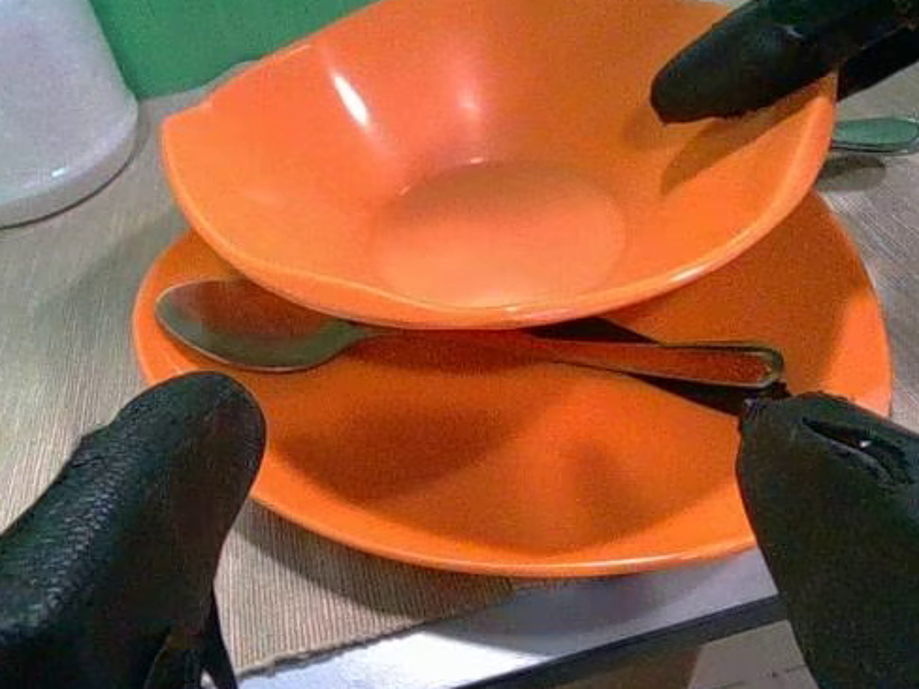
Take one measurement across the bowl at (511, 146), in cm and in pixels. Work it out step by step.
Physical size: about 18.2 cm
Edge pixels: (164, 146), (827, 146)
Size in pixels = 827 - 164 = 663 px
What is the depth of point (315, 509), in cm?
18.3
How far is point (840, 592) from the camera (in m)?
0.08
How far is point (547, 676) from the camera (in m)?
0.17
